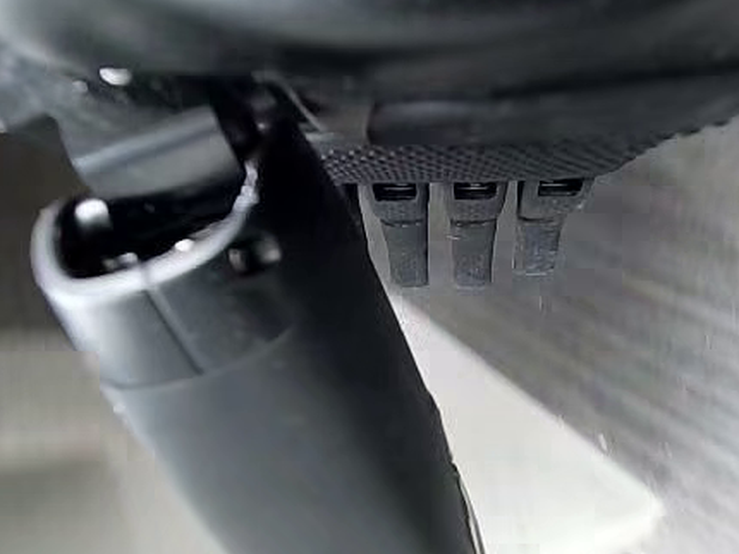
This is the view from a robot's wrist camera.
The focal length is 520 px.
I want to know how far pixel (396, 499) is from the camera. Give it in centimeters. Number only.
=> 5.5
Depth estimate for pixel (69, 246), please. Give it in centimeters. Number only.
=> 5.3
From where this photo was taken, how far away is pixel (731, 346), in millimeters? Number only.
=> 557
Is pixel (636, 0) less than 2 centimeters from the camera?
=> No.
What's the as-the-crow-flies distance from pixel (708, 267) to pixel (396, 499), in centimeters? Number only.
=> 67.1
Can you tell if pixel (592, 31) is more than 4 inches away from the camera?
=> No.
